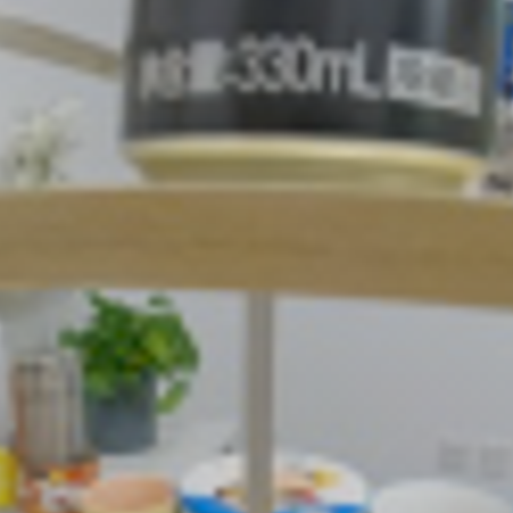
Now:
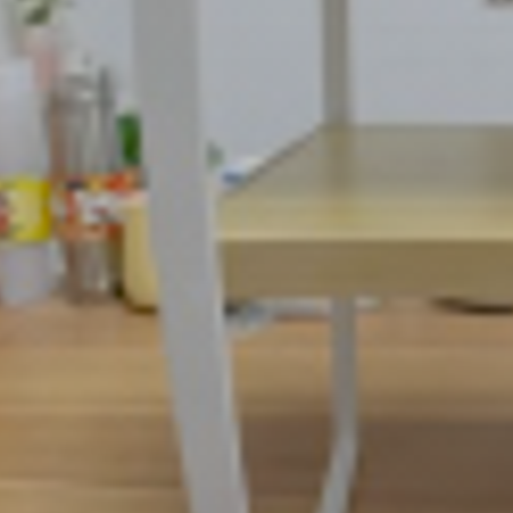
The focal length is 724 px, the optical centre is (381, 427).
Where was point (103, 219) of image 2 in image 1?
[62, 507]
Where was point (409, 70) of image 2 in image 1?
hidden
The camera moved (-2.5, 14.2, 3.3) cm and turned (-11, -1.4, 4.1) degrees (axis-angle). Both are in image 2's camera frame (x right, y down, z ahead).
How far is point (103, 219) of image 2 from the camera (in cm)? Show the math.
In image 1: (62, 507)
Lens distortion: too large to triangulate
Estimated depth: about 53.2 cm
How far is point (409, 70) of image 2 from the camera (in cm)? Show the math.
In image 1: hidden, so can't triangulate
Estimated depth: about 171.3 cm
